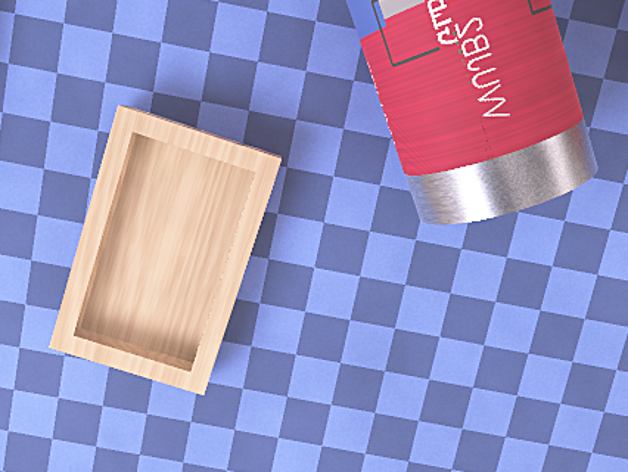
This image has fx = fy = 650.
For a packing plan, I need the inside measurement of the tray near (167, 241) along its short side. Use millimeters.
40

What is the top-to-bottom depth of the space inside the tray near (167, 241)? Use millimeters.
8

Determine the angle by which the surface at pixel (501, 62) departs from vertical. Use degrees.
87

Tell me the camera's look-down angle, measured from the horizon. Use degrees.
79

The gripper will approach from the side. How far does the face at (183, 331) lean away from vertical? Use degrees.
90

